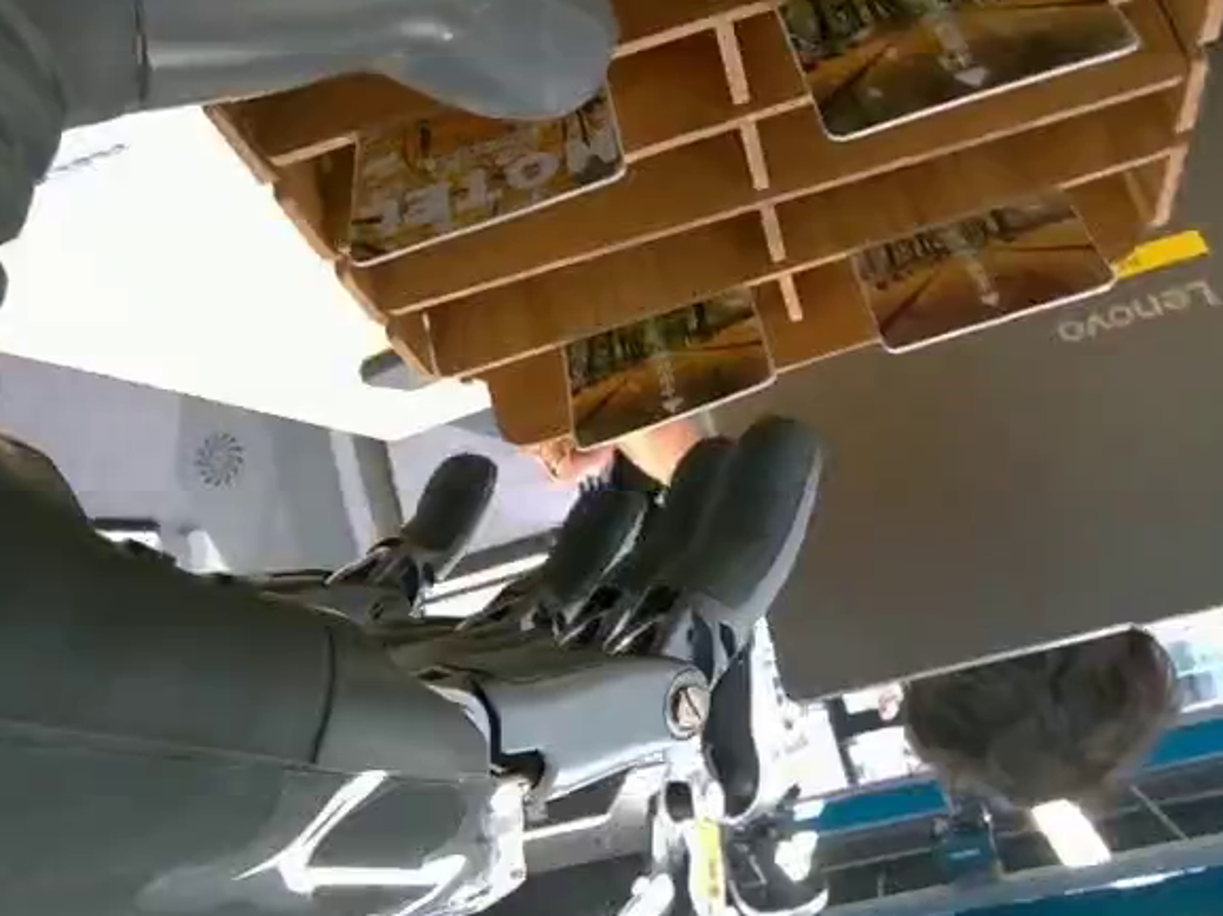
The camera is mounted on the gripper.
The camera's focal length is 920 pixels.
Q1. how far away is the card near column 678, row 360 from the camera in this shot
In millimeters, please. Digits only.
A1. 242

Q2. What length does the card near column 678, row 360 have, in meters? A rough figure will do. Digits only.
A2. 0.05

